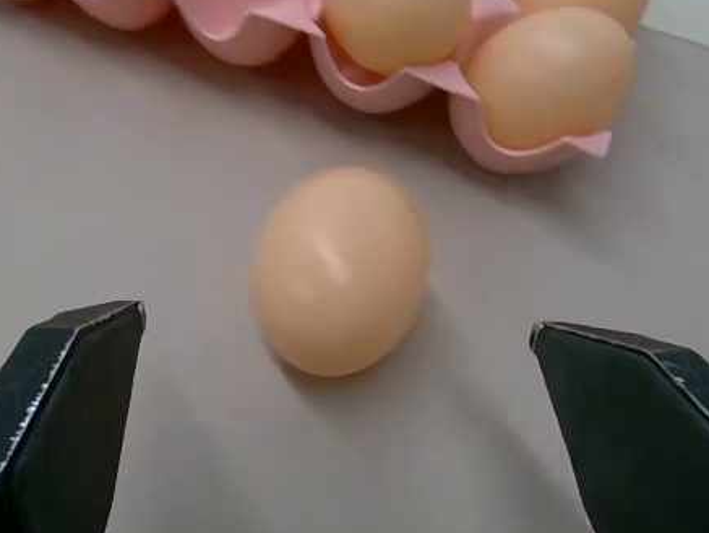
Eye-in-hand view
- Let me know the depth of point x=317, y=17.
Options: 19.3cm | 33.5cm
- 19.3cm
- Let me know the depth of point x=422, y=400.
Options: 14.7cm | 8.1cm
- 14.7cm
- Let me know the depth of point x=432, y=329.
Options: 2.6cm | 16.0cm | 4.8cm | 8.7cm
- 16.0cm
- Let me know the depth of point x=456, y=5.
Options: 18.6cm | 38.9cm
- 18.6cm
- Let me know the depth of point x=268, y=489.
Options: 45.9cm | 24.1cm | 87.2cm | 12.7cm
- 12.7cm
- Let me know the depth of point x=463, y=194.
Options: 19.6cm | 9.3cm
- 19.6cm
